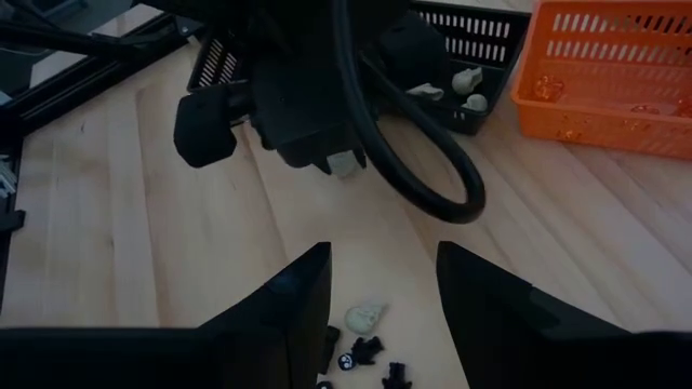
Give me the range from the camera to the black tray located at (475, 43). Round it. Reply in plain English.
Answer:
Maybe 0.34 m.
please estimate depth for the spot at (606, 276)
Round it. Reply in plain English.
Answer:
Somewhere near 0.25 m.
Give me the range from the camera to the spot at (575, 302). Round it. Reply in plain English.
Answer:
0.24 m.
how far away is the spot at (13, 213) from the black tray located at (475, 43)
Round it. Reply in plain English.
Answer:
Just about 0.59 m.
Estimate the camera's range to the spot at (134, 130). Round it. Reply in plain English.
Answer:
Roughly 0.46 m.
